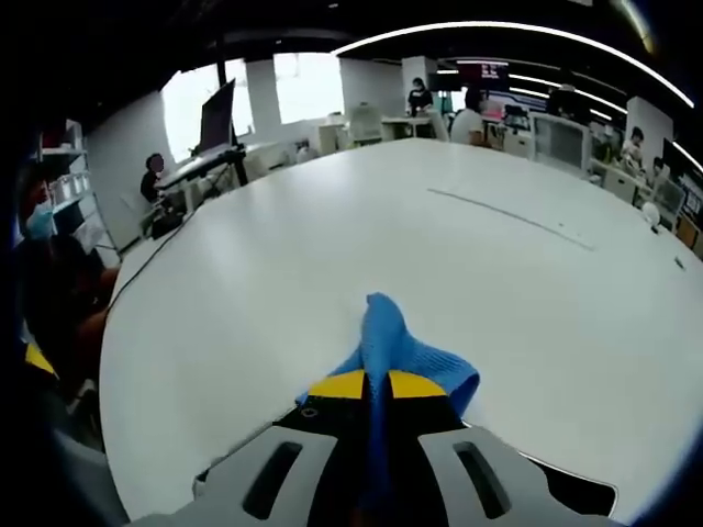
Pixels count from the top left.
Give the 3D distance separating pixel (325, 303) and pixel (330, 69). I need it in centimeters. Just the number.
601.0
Give the 3D distance separating pixel (299, 301) and pixel (301, 438). I need it in centimeters. Just the number.
14.5
Give the 3D distance separating pixel (522, 166) and pixel (557, 206). I need it in centimeters. Just the number.
35.3
